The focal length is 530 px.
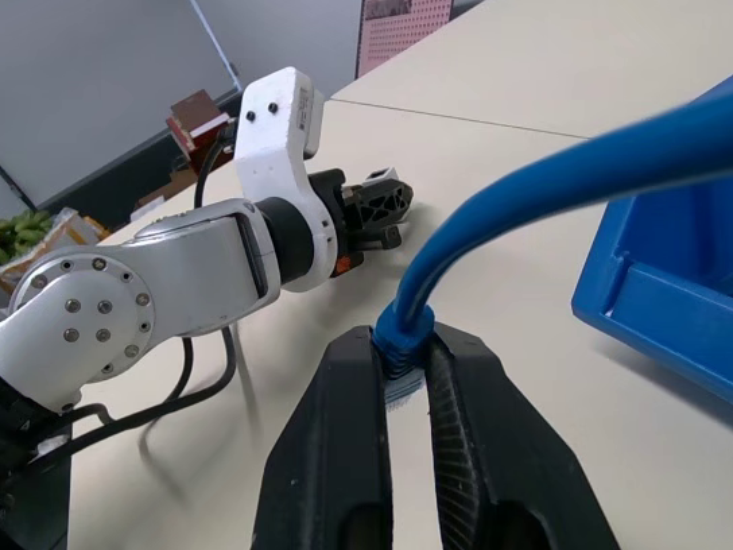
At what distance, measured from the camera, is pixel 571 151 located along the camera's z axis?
0.056 meters

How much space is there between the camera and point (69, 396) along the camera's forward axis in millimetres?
219

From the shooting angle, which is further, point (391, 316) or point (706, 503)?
point (706, 503)

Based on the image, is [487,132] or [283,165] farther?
[487,132]

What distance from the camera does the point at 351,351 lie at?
0.266ft

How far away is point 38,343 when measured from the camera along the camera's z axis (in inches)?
7.98

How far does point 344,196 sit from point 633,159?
0.268 m

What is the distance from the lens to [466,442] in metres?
0.065

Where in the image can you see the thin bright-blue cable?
[565, 173]

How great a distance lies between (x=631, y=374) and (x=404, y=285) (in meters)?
0.167

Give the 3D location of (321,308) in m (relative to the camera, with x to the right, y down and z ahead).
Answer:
(-0.029, 0.021, 0.340)

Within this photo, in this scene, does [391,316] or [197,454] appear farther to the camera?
[197,454]

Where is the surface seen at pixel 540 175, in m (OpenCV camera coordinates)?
(0.019, -0.011, 0.059)

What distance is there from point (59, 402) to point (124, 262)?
65 mm

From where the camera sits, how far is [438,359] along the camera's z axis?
8.3cm

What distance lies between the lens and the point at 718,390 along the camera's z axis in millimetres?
155

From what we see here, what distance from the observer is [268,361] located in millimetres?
319

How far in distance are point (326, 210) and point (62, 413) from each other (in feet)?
0.526
